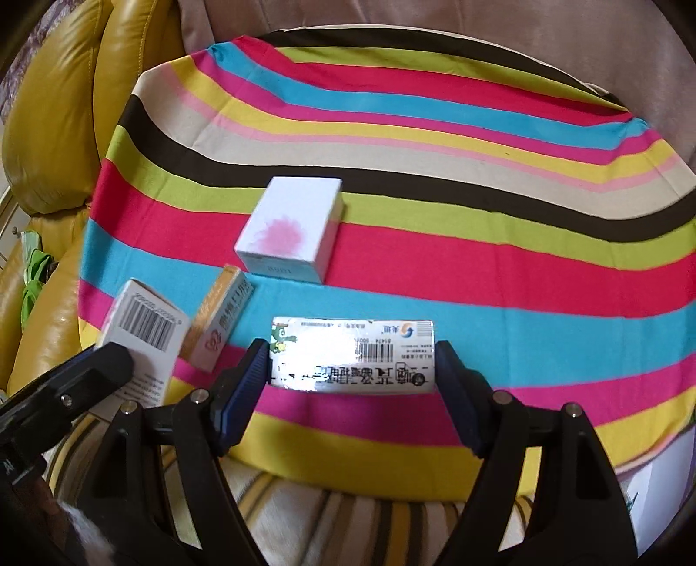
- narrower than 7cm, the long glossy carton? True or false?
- true
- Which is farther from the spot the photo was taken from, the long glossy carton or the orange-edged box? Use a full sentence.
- Given the long glossy carton and the orange-edged box, the farther one from the lens is the orange-edged box.
